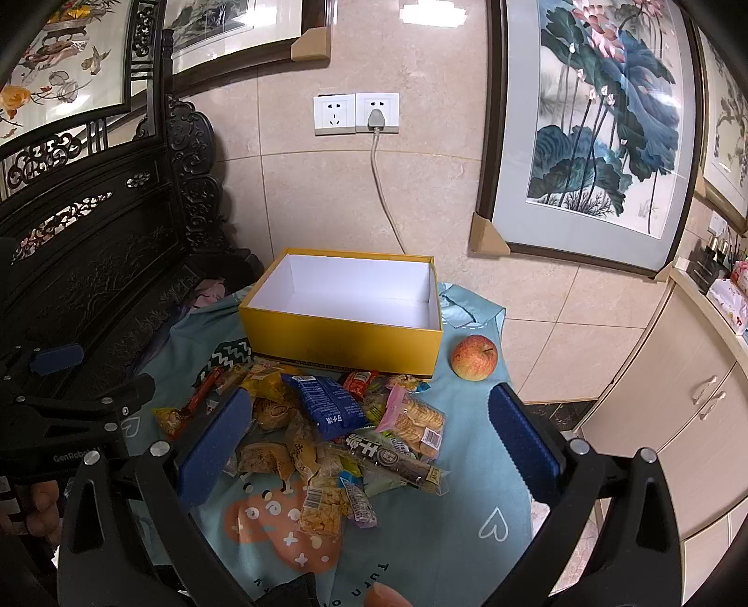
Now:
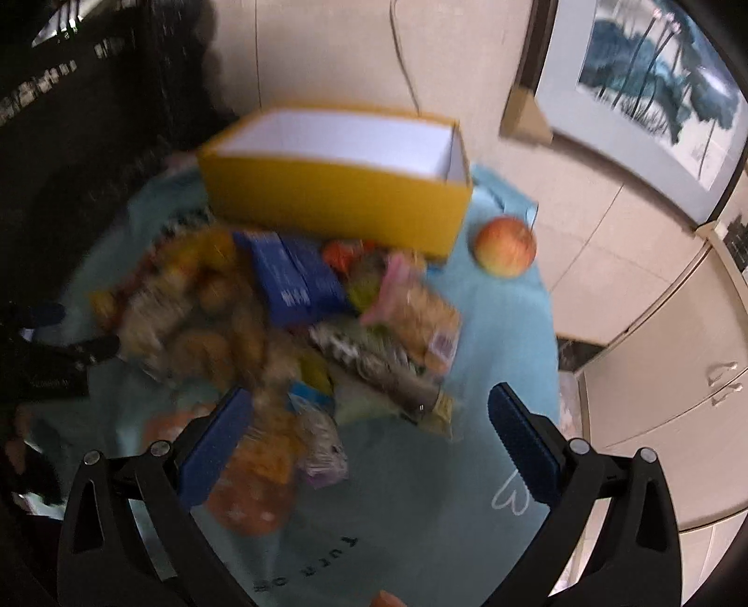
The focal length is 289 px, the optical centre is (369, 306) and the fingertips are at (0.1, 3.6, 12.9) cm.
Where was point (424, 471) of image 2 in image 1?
[428, 518]
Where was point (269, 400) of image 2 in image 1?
[323, 483]
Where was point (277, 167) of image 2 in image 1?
[301, 320]
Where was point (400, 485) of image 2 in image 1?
[412, 528]
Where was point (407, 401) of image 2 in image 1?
[411, 475]
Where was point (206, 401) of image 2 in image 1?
[273, 489]
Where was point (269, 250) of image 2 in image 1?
[310, 387]
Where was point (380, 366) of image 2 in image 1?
[391, 456]
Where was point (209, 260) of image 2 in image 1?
[265, 393]
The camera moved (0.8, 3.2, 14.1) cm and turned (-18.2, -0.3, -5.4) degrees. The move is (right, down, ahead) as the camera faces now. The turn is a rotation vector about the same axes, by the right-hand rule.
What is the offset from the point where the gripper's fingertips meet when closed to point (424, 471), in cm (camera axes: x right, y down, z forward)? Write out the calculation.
Match in image 1: (428, 518)
Lens distortion: too large to triangulate
Depth ≈ 20.8 cm
Right of the camera ≈ 4.6 cm
Down from the camera ≈ 13.8 cm
From the fingertips = (right, down, depth) - fingertips = (4.6, 13.8, 20.8) - (0.1, 3.6, 12.9) = (4.5, 10.2, 7.9) cm
If I closed now, would that point be between the fingertips? no
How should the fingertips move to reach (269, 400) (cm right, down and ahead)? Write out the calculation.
Match in image 1: (323, 483)
Lens distortion: too large to triangulate
Depth ≈ 20.7 cm
Right of the camera ≈ -7.8 cm
Down from the camera ≈ 7.4 cm
From the fingertips = (right, down, depth) - fingertips = (-7.8, 7.4, 20.7) - (0.1, 3.6, 12.9) = (-7.9, 3.8, 7.8) cm
If I closed now, would that point be between the fingertips? no
